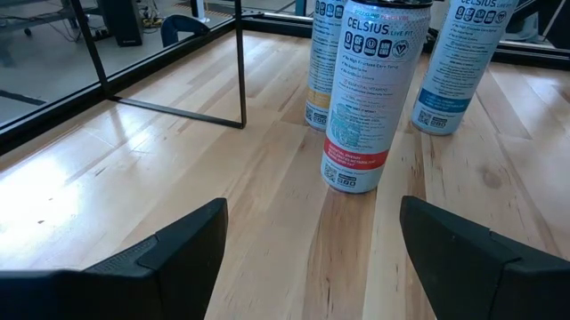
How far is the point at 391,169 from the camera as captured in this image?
0.970ft

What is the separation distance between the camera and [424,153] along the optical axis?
1.046 feet

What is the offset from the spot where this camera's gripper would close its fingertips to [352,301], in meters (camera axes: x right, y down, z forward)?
(0.032, 0.072, 0.078)

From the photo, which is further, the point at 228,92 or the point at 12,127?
the point at 228,92

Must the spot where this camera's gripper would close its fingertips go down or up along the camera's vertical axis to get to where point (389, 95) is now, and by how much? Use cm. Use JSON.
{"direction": "up", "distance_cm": 6.6}

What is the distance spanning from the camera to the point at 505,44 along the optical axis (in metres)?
0.599

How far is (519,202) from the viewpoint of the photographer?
0.870 ft

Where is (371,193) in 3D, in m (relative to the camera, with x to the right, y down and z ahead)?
(0.078, 0.029, 0.267)

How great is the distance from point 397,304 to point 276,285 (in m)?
0.080

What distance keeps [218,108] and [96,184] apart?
6.68 inches

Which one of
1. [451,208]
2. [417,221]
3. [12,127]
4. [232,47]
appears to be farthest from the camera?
[232,47]

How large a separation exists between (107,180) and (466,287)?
28.9cm

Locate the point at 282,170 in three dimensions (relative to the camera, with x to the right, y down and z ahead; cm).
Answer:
(-0.5, 0.8, 28.8)

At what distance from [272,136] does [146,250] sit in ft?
0.897

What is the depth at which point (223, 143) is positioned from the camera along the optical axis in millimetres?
319

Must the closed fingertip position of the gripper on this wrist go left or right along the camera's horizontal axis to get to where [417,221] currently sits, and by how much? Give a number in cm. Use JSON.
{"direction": "right", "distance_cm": 3.2}

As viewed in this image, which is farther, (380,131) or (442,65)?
(442,65)

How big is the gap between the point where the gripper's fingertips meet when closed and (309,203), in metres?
0.146

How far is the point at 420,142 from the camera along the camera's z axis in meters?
0.336

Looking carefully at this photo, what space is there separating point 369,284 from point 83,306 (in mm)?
189

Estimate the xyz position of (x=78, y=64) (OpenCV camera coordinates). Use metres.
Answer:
(-1.894, -0.893, 2.591)

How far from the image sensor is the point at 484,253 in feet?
0.214

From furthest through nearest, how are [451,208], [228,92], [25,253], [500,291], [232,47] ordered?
[232,47] → [228,92] → [451,208] → [25,253] → [500,291]

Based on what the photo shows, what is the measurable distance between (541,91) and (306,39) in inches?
16.98

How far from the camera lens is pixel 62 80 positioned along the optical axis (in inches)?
91.60

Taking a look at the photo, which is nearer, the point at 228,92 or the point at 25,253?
the point at 25,253

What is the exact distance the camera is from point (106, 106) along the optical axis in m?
0.371
